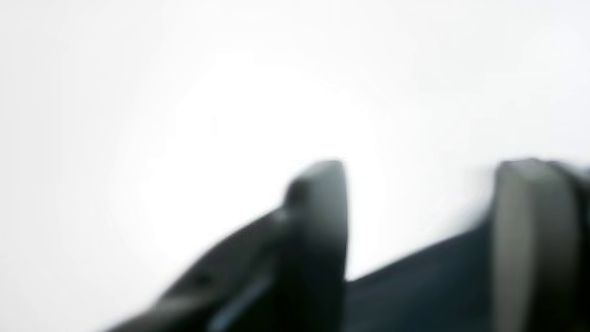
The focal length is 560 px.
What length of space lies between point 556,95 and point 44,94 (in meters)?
0.25

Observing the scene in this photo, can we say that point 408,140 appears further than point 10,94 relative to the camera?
No

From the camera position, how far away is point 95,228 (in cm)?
27.4

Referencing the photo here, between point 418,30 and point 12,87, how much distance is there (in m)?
0.21

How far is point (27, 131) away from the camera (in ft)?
1.04

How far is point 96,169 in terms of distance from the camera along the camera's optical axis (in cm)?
29.1

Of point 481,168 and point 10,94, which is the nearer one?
point 481,168

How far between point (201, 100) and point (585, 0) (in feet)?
0.62

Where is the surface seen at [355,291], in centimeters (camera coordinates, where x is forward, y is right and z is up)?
(22.2, 2.4, -5.0)

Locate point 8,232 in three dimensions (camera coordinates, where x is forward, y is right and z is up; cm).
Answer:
(28.9, -12.6, -3.2)

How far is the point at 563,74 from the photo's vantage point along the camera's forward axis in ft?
0.78

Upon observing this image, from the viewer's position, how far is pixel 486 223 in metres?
0.22

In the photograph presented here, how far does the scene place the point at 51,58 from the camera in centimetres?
33.7

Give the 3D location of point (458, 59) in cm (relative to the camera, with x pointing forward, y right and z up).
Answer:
(25.8, 7.6, 5.0)

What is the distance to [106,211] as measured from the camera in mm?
277

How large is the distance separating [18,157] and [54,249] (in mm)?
58

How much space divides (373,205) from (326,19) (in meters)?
0.11

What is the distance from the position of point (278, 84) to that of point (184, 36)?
6.3cm

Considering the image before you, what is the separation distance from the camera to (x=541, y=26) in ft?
0.83

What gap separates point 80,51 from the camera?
0.33 meters
